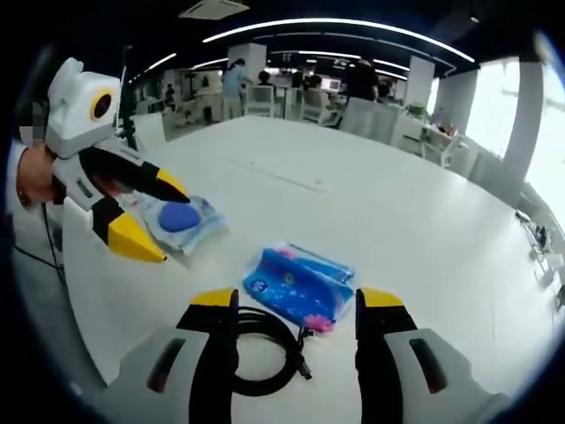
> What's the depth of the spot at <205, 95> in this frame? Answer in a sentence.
The camera sees the spot at <205, 95> at a depth of 3734 mm.
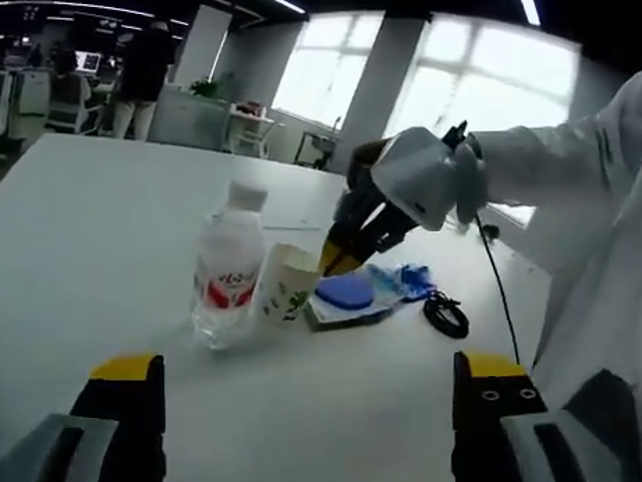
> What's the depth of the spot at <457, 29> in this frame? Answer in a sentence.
The camera sees the spot at <457, 29> at a depth of 2268 mm.
